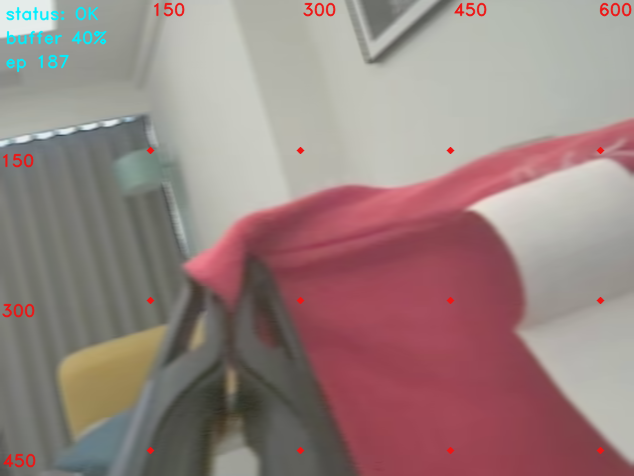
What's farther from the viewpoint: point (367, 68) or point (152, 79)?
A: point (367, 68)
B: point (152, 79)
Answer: B
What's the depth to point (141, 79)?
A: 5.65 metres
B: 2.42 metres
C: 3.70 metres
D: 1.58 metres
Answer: C
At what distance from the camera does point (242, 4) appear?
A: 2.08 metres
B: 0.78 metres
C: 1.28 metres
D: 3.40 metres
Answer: A
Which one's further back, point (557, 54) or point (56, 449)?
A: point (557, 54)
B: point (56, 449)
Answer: B
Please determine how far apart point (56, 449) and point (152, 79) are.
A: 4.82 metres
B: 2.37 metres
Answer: B
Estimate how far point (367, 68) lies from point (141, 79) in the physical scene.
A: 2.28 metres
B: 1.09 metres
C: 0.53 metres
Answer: A
